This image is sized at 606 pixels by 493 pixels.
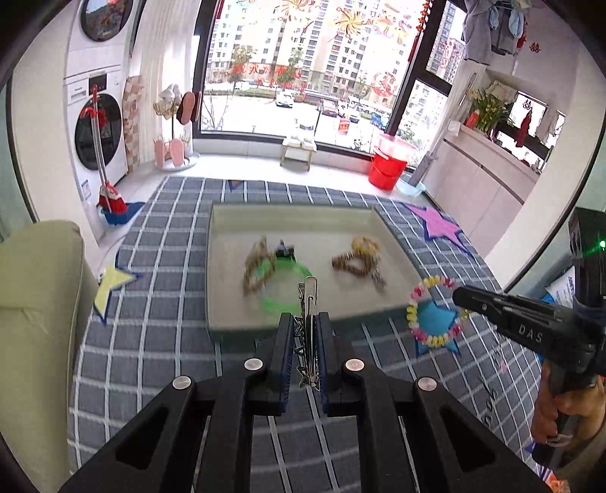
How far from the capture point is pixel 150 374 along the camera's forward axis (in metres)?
0.174

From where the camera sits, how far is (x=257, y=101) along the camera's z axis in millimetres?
1606

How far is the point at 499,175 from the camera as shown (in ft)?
3.895

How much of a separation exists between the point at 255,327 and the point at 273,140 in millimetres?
1951

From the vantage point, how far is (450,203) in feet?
5.650

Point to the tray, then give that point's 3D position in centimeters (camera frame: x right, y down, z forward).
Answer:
(227, 227), at (-12.0, -4.9, 34.1)

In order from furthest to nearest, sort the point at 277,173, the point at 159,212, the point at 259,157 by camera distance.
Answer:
the point at 259,157 → the point at 277,173 → the point at 159,212

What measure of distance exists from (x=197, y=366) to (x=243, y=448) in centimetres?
18.9

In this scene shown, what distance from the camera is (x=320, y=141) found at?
1.928 m

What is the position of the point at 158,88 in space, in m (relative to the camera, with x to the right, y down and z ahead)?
(-1.080, -1.255, 1.118)

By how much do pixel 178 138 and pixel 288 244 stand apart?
161.9cm

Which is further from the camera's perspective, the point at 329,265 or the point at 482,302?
the point at 329,265

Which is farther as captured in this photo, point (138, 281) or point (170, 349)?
point (138, 281)

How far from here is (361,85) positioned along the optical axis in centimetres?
155.7

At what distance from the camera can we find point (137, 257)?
26.4 centimetres

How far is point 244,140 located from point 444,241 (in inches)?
72.06

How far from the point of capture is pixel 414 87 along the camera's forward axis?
1519 mm

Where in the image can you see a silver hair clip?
(310, 303)

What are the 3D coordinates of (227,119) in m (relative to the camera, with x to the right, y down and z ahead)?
(-0.675, -1.206, 1.675)
